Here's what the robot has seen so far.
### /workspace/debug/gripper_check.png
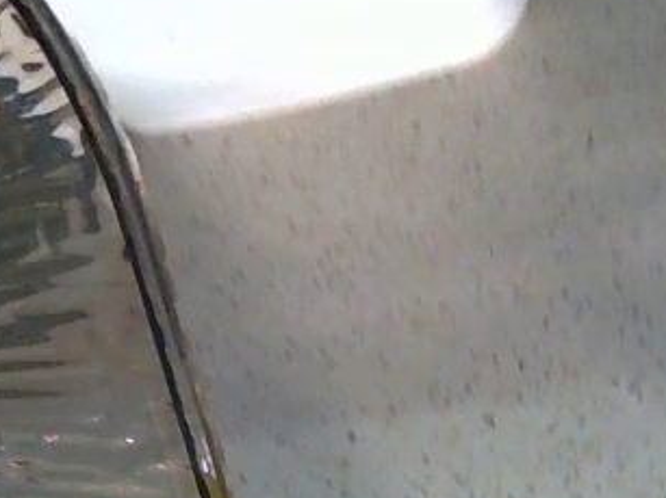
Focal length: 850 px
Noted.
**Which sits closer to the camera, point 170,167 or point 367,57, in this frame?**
point 367,57

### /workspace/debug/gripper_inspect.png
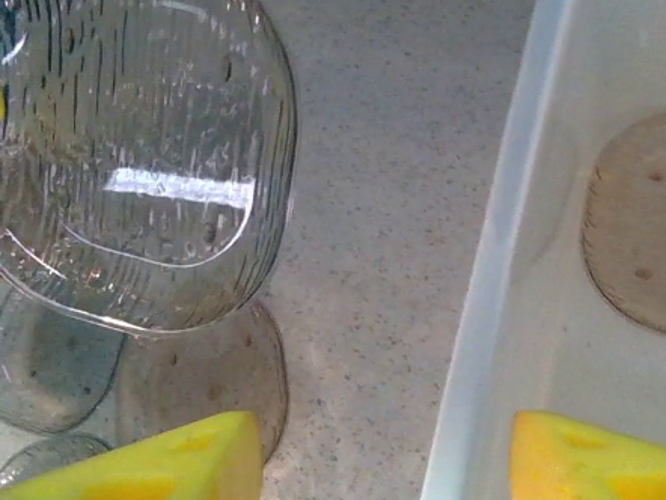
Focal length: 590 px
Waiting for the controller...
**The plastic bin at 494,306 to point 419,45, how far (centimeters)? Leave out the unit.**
31.2

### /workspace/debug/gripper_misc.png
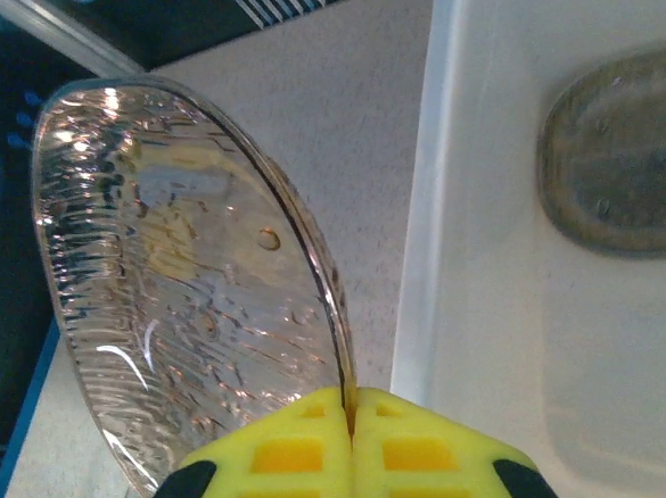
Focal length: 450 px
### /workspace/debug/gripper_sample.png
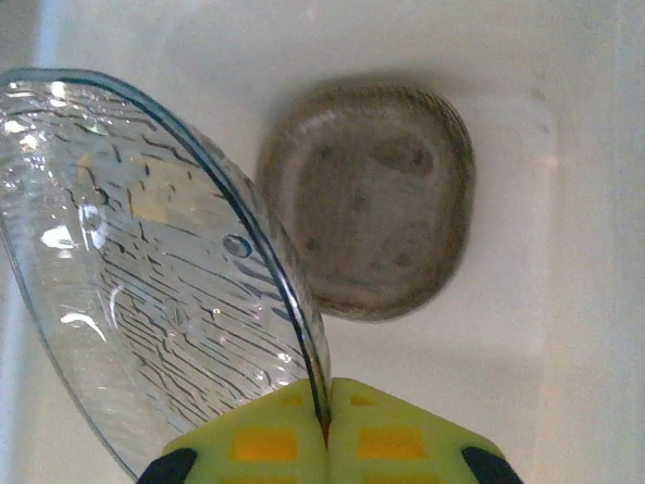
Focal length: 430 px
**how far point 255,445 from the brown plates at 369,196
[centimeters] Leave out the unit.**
22.5

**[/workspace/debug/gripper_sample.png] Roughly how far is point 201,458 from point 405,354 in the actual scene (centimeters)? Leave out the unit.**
23.5

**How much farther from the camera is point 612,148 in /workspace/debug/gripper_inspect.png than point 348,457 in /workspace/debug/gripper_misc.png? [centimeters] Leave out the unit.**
31.4

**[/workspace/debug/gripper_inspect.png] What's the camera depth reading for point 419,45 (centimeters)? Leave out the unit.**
46.6

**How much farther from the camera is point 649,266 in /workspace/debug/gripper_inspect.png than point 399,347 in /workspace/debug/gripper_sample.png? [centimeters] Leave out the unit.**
6.5

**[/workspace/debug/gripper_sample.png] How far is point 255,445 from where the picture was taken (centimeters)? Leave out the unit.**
6.8

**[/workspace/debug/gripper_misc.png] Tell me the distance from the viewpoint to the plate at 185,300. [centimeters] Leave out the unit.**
15.2

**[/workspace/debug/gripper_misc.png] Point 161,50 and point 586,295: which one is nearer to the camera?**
point 586,295

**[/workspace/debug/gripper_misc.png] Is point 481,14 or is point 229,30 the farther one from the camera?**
point 229,30

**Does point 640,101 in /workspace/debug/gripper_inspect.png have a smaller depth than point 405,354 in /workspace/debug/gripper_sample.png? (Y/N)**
N

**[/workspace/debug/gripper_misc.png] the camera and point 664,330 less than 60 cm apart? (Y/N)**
Y

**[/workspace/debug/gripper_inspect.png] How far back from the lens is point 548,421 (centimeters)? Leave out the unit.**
8.4

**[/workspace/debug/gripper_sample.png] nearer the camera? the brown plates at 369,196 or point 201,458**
point 201,458

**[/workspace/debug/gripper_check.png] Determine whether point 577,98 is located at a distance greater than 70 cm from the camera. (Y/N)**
N

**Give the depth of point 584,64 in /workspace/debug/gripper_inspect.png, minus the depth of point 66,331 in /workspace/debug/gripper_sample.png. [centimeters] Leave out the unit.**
10.5

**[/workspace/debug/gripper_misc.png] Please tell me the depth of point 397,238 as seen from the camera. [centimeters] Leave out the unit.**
39.6

